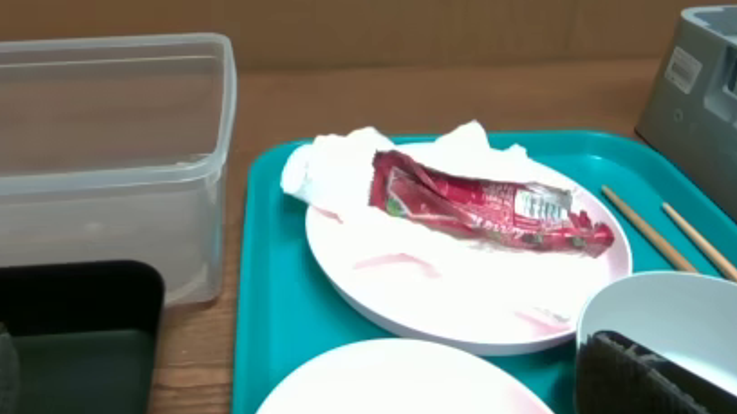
- Would telling the robot to swing its gripper rightward in the camera frame send it away from it or toward it, with respect to the red wrapper?
- toward it
- If this photo were printed as a transparency, would the red wrapper appear on the right or left when viewed face-down?
- left
